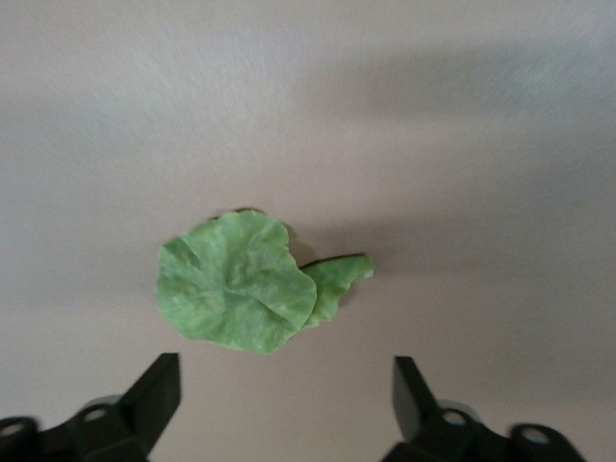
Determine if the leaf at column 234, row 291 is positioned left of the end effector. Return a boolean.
True
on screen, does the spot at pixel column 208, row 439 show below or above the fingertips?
Below.
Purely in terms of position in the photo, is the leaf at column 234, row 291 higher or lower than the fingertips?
Higher.
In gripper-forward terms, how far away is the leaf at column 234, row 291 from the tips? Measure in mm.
Approximately 90 millimetres.
